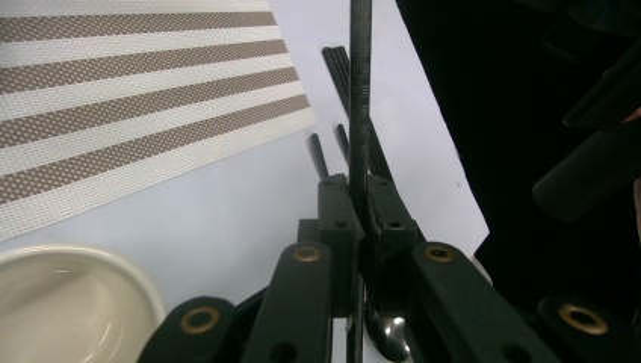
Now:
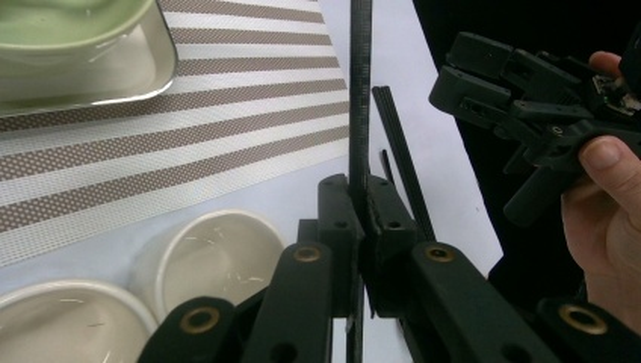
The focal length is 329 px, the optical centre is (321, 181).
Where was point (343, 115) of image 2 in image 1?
[285, 85]
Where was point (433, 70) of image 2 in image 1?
[401, 26]
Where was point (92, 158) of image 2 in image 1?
out of view
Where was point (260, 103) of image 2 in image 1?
[161, 75]
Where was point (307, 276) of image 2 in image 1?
on the gripper
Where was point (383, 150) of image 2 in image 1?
[339, 125]
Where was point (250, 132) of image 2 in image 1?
[145, 115]
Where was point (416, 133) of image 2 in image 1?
[382, 102]
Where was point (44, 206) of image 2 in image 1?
out of view
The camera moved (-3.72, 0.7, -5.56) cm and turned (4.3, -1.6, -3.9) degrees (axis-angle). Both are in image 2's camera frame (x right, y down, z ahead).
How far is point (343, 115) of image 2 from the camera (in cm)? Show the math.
Same point in image 1: (285, 85)
Lens distortion: small
Corrected for the turn = (285, 85) rotated by (-4.3, 1.6, 3.9) degrees = (300, 110)
Shift in x = 300 − 343 = -43 px
Pixels from centre = 300 − 321 = -21 px
Depth = (focal length × move right − pixels from centre × move ahead) ÷ shift = (329 × (-3.72) − (-21) × (-5.56)) ÷ (-43) = (-1223.88 − 116.76) ÷ (-43) = -1340.64 ÷ (-43) = 31.2 cm
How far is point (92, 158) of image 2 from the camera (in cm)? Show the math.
Same point in image 1: out of view, so can't triangulate
Estimated depth ≈ 17.4 cm
